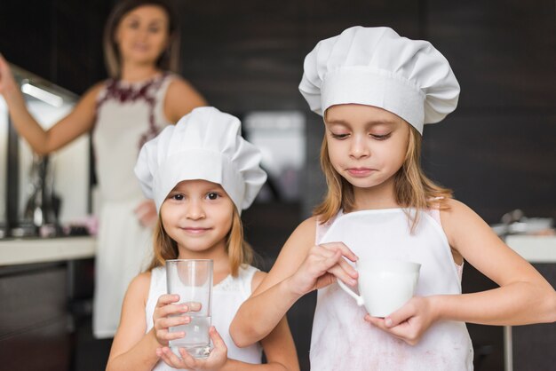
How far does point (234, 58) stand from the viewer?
14.0ft

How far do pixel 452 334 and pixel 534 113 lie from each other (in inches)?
118

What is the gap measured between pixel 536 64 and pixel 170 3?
7.51 feet

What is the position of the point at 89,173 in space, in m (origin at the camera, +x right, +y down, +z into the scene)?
(-1.01, -0.06, 4.00)

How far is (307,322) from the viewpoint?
4.04 meters

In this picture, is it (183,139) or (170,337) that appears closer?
(170,337)

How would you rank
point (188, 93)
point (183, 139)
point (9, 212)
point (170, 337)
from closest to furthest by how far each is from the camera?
point (170, 337) < point (183, 139) < point (188, 93) < point (9, 212)

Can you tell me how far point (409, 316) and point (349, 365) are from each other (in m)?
0.25

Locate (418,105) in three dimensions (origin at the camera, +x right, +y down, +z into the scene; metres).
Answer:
(0.25, -0.14, 1.32)

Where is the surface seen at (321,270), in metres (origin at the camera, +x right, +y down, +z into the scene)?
(0.07, 0.14, 1.20)

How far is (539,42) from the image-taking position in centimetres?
402

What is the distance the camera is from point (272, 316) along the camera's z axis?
1.27 metres

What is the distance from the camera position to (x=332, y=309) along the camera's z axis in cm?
138

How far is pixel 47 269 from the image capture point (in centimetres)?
243

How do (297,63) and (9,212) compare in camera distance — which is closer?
(9,212)

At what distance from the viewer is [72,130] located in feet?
8.31

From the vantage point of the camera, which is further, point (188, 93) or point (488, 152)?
point (488, 152)

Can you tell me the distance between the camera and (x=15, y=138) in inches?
130

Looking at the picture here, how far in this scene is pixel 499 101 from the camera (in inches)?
160

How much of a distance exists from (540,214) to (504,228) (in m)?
1.11

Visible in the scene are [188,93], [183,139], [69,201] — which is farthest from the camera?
[69,201]

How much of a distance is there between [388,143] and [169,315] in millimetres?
468

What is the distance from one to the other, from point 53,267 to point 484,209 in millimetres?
2437
